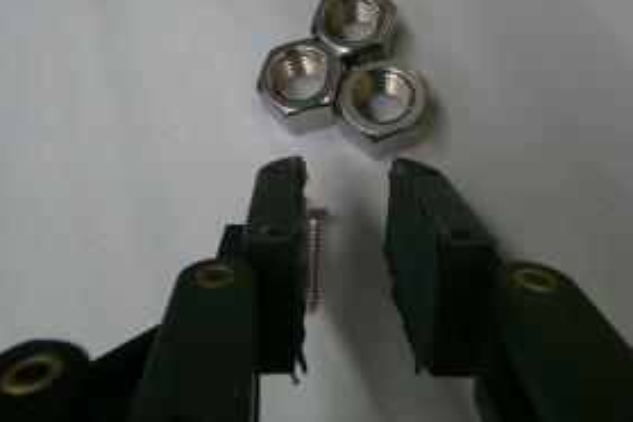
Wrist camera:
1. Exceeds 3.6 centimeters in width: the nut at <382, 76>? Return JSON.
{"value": false}
